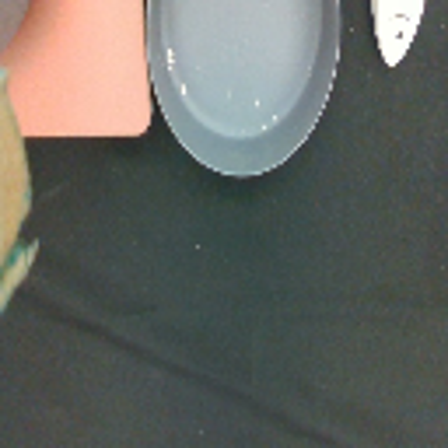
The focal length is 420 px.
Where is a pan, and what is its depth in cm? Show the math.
Location: (243, 78)
Opposite edges: (155, 89), (330, 89)
Span in the image = 330 − 155 = 175 px
Real span ≈ 11.6 cm
Distance = focal length × real span / span in the image = 420 × 11.6 / 175 = 27.8 cm
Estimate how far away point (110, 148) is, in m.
0.320
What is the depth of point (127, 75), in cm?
29.0
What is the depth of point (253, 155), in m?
0.301
